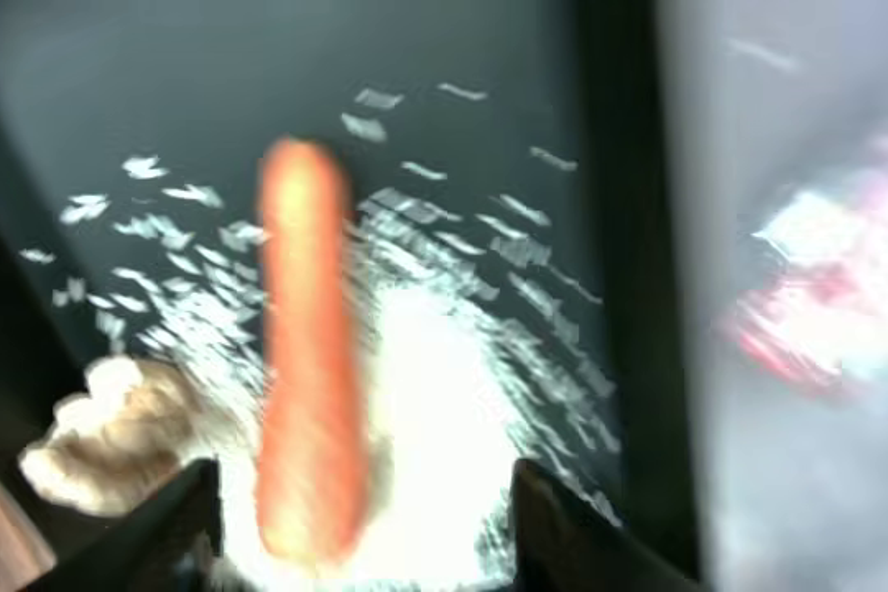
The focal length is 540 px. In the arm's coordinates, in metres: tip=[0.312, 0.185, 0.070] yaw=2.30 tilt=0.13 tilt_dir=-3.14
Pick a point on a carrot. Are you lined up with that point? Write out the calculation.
Carrot: pixel (311, 487)
Going straight down, the gripper lands at: (346, 331)
Gap right in the image ~ -0.011 m
Gap up in the image ~ -0.042 m
Image right, in the arm's axes = (cos(yaw), sin(yaw)) = (cos(2.30), sin(2.30)) = (-0.666, 0.746)
Image up, in the arm's axes = (-sin(yaw), cos(yaw)) = (-0.746, -0.666)
Move = gap right * image right + gap up * image up = -0.011 * (-0.666, 0.746) + (-0.042) * (-0.746, -0.666) = (0.039, 0.020) m
Target = tip + move = (0.312, 0.185) + (0.039, 0.020) = (0.351, 0.205) m
Length of the move = sqrt(0.039**2 + 0.020**2) = 0.044 m
Lined up (within 0.02 m)? 0.044 >= 0.02, so no
